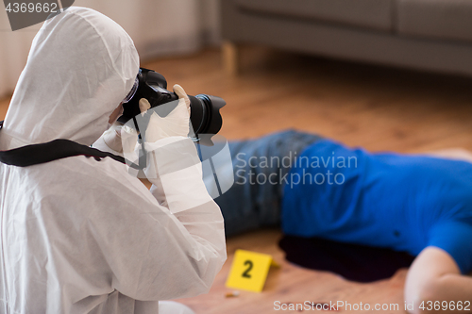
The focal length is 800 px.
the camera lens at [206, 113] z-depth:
1.62m
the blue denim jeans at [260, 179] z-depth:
2.38m
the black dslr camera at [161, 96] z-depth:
1.54m
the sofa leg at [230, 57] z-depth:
3.77m
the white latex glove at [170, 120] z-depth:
1.55m
